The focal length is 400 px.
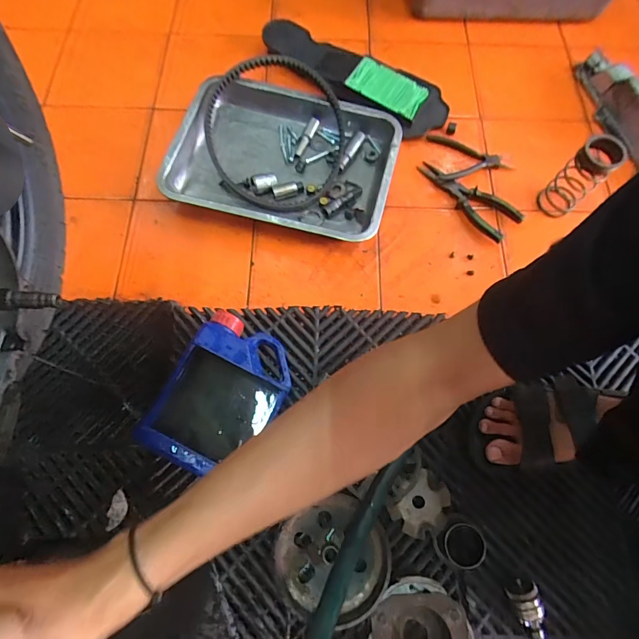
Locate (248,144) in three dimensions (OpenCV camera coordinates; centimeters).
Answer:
(-12.1, -29.7, 67.5)

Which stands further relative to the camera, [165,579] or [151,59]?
[151,59]

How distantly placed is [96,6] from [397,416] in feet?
3.265

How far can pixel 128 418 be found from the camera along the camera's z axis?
0.526 meters

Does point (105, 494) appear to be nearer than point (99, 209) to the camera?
Yes

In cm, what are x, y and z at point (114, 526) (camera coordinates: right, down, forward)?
(-24.8, 25.1, 48.0)

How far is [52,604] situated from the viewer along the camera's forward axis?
0.226 meters

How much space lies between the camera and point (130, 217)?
63.7cm

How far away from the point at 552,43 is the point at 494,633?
1.014m

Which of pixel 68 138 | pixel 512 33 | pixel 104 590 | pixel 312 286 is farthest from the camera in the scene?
pixel 512 33

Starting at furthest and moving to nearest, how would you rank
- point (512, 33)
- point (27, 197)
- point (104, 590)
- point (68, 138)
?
point (512, 33) > point (68, 138) > point (27, 197) > point (104, 590)

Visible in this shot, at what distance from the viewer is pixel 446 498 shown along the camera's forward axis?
0.487 m

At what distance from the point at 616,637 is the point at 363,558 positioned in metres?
0.298

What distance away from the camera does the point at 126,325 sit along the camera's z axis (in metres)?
0.570

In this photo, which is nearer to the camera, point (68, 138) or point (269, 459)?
point (269, 459)

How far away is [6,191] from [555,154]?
797 mm

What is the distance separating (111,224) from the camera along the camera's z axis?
626mm

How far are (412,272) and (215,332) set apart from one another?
1.008 feet

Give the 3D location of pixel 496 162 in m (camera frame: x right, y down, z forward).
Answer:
(0.302, -0.267, 0.679)

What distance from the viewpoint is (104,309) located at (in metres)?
0.570

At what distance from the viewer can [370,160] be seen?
67.5 cm

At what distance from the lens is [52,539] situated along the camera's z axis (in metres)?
0.473

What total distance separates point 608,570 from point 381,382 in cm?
45.1
